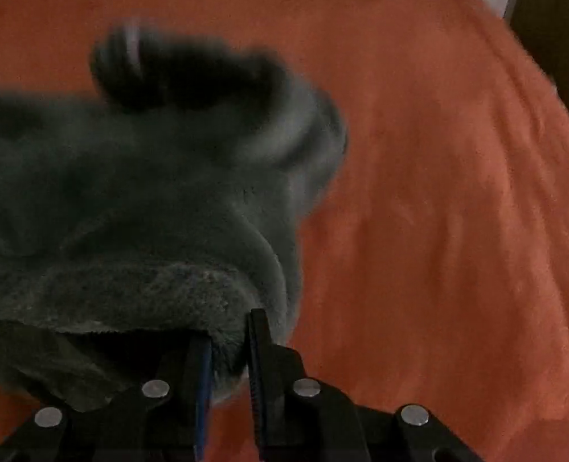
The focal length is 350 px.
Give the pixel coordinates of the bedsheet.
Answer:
(459, 214)

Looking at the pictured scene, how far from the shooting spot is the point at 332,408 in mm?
80

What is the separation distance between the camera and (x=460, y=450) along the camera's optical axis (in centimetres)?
6.5

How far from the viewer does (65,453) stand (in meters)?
0.057

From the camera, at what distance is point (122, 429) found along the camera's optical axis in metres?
0.065

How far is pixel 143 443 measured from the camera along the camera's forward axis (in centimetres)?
6.3

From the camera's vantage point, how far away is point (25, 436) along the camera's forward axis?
2.17 inches

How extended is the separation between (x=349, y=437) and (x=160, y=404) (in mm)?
47

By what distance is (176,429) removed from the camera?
0.241 feet

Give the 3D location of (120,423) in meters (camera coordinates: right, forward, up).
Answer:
(-0.037, 0.067, -0.046)

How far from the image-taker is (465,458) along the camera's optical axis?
62mm

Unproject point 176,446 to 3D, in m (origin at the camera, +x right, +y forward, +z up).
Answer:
(-0.024, 0.069, -0.051)
